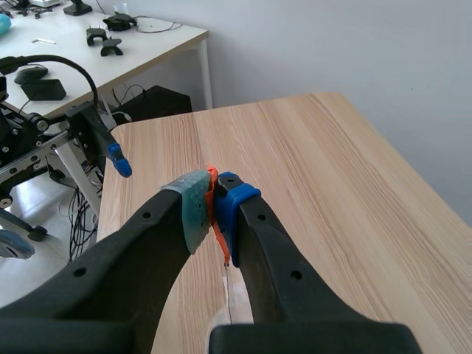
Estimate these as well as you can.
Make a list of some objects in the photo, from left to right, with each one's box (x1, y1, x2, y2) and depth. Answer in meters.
- white desk: [0, 7, 212, 117]; 1.121 m
- black computer mouse: [14, 66, 48, 85]; 0.822 m
- black plastic part: [86, 28, 108, 46]; 1.014 m
- black plastic part: [100, 38, 123, 57]; 0.946 m
- black plastic part: [103, 13, 137, 32]; 1.077 m
- black box: [112, 86, 192, 125]; 1.199 m

